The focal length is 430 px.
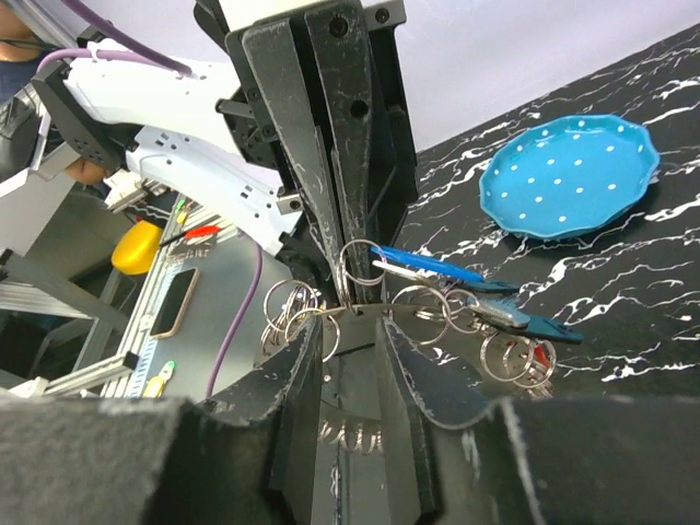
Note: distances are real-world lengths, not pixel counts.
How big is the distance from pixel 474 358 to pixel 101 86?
38.7 cm

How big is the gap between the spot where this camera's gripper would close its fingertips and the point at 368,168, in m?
0.063

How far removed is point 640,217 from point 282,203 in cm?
40.7

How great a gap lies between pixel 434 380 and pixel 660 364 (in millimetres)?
379

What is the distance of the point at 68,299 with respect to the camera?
2170mm

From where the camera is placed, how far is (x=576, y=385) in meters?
0.391

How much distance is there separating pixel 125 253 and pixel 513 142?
2326 mm

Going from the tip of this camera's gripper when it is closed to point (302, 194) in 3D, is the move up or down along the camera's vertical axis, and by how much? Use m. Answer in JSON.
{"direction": "up", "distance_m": 0.051}

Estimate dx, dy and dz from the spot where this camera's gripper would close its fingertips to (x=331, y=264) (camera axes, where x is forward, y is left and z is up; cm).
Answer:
(2.2, 0.7, 2.1)

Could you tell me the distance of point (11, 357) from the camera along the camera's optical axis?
224.7cm

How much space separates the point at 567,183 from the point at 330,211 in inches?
17.50

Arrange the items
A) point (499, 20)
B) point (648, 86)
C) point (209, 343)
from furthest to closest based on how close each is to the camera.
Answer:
1. point (209, 343)
2. point (499, 20)
3. point (648, 86)

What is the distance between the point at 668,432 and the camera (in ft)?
0.105

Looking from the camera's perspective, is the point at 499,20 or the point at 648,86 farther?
the point at 499,20

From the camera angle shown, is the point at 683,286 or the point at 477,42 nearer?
the point at 683,286

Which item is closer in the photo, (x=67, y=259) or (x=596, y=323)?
(x=596, y=323)

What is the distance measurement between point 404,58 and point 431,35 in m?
0.051

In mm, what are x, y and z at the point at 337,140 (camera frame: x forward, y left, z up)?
(173, 7, 51)

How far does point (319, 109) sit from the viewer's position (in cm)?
18.0

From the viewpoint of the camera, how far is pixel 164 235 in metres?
1.067

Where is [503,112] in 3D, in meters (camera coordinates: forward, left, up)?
(0.670, -0.235, 0.244)

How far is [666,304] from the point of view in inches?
15.43

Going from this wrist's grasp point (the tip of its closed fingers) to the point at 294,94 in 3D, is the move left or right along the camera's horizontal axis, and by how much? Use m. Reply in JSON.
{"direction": "left", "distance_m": 0.023}

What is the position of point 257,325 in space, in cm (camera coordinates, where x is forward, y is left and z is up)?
(67.4, 15.2, -9.2)

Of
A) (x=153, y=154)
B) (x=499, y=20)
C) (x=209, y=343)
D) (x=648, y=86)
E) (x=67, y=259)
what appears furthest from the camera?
(x=67, y=259)

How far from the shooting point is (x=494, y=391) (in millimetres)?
169

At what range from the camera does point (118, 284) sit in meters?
2.633
